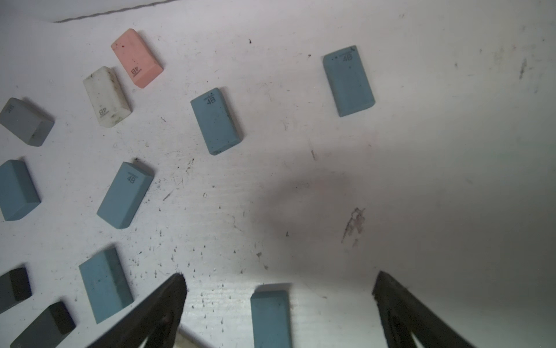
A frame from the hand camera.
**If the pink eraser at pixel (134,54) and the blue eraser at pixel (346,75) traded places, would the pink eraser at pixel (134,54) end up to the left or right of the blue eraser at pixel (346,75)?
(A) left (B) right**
B

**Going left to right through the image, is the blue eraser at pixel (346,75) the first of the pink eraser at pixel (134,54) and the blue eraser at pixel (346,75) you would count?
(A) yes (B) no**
B

